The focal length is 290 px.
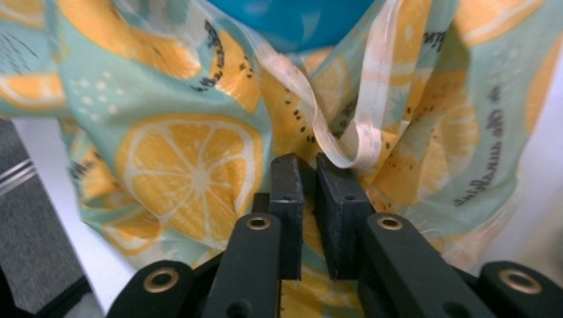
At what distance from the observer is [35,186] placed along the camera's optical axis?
0.963m

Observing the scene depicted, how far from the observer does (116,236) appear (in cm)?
11.6

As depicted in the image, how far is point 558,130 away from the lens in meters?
0.142

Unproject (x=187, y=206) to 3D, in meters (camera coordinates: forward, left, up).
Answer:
(0.096, 0.031, -0.015)

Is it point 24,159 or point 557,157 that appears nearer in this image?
point 557,157

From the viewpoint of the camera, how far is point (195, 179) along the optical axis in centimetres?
9.7

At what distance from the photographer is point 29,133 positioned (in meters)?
0.166

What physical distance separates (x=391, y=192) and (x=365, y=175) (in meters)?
0.017

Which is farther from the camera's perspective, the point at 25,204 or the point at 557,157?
the point at 25,204

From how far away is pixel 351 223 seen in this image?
0.077 meters

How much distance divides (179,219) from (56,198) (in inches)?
3.41

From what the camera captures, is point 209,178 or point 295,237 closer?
point 295,237

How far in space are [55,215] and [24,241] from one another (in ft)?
0.330

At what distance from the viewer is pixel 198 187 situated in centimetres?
9.7

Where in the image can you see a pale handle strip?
(371,105)

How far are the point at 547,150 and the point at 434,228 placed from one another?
0.093 m

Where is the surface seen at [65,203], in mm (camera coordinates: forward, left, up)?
(137, 103, -21)

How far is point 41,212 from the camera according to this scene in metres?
0.905
